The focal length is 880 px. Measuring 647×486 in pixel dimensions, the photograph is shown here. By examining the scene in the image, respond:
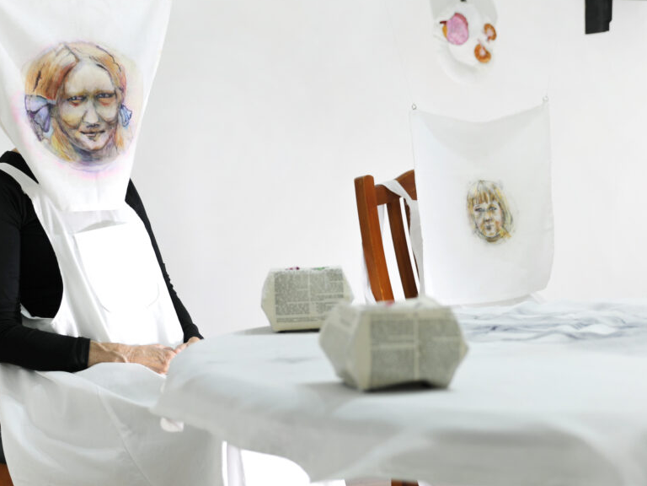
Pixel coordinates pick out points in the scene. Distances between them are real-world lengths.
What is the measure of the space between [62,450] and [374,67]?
62.8 inches

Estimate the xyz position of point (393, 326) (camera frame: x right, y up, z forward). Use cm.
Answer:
(5, -6, 62)

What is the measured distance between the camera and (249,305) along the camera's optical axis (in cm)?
239

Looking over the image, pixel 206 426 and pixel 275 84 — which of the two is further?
pixel 275 84

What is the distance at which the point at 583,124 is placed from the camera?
9.03ft

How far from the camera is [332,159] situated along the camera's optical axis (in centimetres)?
247

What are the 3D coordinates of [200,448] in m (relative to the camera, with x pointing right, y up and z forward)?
(-0.17, -0.28, 1.18)

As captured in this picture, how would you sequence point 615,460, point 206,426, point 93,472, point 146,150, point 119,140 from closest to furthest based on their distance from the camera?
1. point 615,460
2. point 206,426
3. point 93,472
4. point 119,140
5. point 146,150

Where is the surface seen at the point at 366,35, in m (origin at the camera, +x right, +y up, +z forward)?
(0.12, 0.59, 2.49)

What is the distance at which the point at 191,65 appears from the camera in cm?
232

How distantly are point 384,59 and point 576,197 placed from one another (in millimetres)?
755

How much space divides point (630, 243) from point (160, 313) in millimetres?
1798

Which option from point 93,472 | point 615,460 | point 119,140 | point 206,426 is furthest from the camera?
point 119,140

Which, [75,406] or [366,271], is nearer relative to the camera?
[75,406]

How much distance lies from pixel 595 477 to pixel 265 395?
0.24 metres

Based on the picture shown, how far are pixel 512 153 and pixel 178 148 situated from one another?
86cm

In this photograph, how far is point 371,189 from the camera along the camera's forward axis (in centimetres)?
161

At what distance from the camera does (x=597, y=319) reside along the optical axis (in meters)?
0.98

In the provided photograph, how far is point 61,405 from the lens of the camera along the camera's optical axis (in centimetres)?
125

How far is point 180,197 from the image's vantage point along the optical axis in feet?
7.60

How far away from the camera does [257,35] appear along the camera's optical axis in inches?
93.5

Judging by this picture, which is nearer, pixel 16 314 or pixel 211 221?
pixel 16 314

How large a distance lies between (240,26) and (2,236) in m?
1.19
